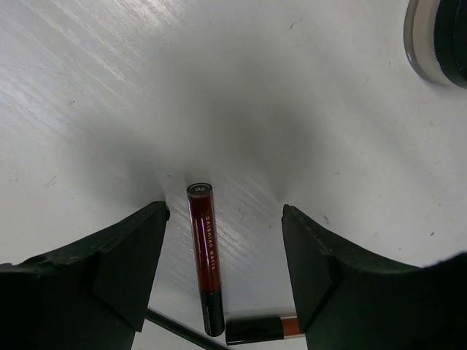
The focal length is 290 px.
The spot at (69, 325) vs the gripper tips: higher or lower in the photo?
lower
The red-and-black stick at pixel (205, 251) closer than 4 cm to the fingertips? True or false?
true
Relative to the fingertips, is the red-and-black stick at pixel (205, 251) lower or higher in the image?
lower
